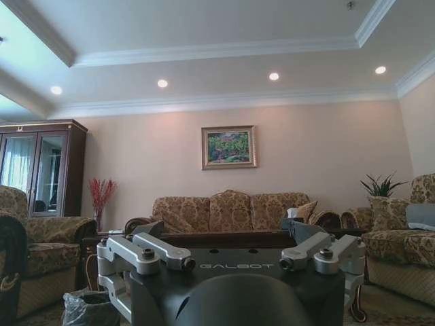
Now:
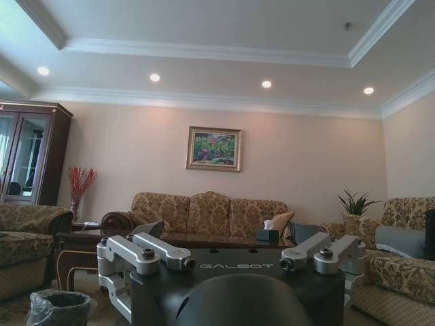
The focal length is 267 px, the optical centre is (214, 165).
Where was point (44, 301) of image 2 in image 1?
[77, 300]
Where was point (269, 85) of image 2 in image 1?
[276, 77]
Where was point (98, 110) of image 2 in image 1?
[111, 122]
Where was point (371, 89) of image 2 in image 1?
[383, 68]
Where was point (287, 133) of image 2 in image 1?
[301, 123]
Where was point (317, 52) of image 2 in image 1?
[322, 37]
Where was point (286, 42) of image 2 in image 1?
[289, 30]
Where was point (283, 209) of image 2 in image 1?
[304, 200]
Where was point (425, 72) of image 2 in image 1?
out of view
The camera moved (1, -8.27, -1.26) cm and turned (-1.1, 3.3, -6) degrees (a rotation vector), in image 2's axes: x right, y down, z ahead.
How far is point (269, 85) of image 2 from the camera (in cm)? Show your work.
Same point in image 1: (276, 77)
Lens distortion: small
Corrected for the turn = (276, 77) rotated by (1.1, -3.3, 6) degrees = (269, 79)
Disparity in y = 79 - 85 = -6 px, too small to triangulate
Depth by eye ≈ 363.8 cm
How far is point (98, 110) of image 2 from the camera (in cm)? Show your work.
Same point in image 1: (111, 122)
Lens distortion: small
Corrected for the turn = (111, 122) rotated by (1.1, -3.3, 6) degrees = (98, 104)
Disparity in y = 104 - 110 = -6 px, too small to triangulate
Depth by eye ≈ 396.8 cm
